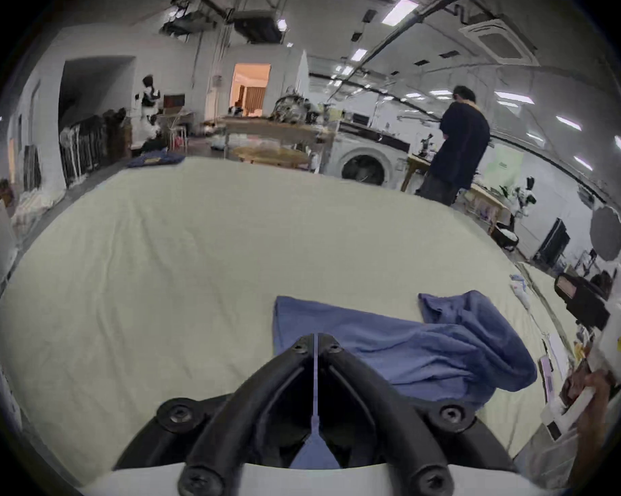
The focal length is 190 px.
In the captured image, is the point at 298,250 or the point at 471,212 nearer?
the point at 298,250

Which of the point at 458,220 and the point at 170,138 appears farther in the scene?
the point at 170,138

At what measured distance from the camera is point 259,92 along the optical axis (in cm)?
447.7

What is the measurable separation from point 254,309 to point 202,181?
0.520 meters

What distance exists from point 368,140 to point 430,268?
44.19 inches

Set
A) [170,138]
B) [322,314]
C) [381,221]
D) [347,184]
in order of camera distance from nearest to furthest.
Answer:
1. [322,314]
2. [381,221]
3. [347,184]
4. [170,138]

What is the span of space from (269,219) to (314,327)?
0.295m

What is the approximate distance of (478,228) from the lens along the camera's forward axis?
875 millimetres

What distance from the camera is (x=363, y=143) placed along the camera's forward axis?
122.0cm

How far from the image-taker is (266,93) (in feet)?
14.715

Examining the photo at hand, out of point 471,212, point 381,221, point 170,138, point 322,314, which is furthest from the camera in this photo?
point 471,212

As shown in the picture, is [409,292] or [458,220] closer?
[409,292]

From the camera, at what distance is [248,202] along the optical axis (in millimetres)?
514

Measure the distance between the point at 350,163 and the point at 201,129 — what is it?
5253mm

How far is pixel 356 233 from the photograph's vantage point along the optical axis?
503mm

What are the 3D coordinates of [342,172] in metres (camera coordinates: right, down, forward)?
(0.245, -0.583, 1.391)

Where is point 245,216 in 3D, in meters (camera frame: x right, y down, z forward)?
(-0.160, -0.079, 0.457)

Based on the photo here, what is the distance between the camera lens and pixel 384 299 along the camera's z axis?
13.49 inches

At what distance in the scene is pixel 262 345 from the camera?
0.234 meters

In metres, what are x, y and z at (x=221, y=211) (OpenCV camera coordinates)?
(-0.226, -0.092, 0.450)

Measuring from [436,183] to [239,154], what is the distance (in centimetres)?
161.0

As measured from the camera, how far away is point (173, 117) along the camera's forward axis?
274.7 centimetres

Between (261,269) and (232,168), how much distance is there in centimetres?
58.9
